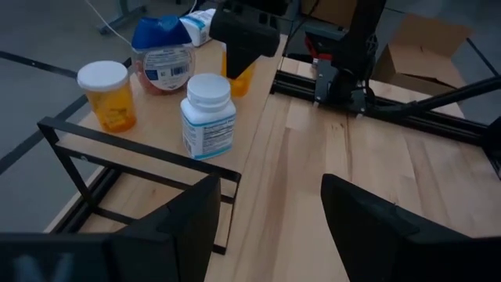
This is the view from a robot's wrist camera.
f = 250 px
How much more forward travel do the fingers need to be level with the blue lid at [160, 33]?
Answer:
~21.5 cm
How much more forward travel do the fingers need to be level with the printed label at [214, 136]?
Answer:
~14.5 cm
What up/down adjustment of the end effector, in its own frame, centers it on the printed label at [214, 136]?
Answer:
2.5 cm down
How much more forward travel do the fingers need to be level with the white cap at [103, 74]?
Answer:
~15.8 cm
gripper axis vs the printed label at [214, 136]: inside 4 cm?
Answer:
no
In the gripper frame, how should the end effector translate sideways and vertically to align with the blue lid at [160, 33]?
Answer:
11.5 cm to the left and 7.5 cm up
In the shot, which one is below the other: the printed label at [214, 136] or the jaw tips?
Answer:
the jaw tips
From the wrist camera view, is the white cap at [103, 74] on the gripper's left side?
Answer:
yes
